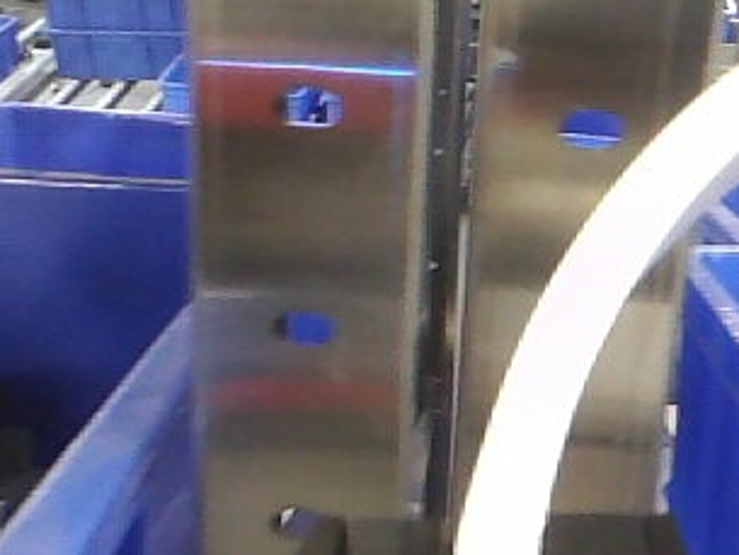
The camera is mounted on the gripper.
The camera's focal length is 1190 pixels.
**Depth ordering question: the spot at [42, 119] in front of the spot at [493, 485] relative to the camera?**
No

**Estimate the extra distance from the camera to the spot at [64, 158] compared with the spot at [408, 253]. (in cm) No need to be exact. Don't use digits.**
Seventy-one centimetres

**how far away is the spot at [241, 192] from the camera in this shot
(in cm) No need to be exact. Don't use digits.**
Twenty-six centimetres

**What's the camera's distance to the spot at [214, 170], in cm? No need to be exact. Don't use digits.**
Twenty-six centimetres

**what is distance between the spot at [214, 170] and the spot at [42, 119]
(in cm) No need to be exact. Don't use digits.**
Seventy-four centimetres

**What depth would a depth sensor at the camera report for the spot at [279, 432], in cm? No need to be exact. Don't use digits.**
Twenty-eight centimetres

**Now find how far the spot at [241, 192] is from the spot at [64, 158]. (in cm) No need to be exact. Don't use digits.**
Seventy-three centimetres

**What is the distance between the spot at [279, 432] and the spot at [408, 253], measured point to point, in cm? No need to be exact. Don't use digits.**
Six centimetres

